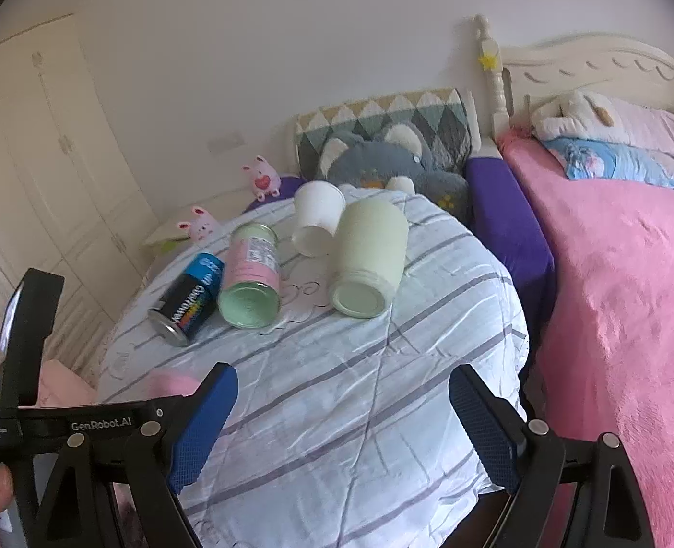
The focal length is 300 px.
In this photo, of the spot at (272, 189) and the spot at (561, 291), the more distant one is the spot at (272, 189).
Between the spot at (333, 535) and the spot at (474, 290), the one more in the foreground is the spot at (333, 535).
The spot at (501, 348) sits 0.217 metres from the camera.
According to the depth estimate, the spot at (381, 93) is 1.040 metres from the camera.
